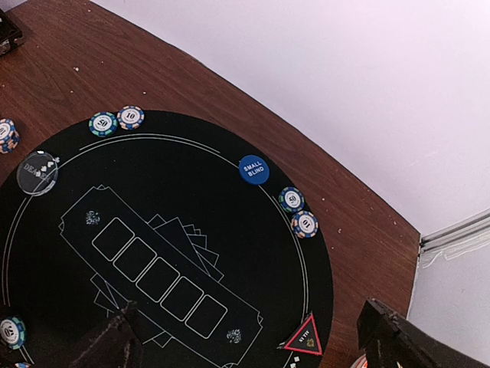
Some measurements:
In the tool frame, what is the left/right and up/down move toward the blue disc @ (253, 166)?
right: 0.004m, then down: 0.047m
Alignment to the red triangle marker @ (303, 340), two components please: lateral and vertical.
right: 0.069m, then down: 0.217m
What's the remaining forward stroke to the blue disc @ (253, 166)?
0.301m
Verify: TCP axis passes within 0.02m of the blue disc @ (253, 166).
no
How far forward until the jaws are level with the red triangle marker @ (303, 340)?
0.121m
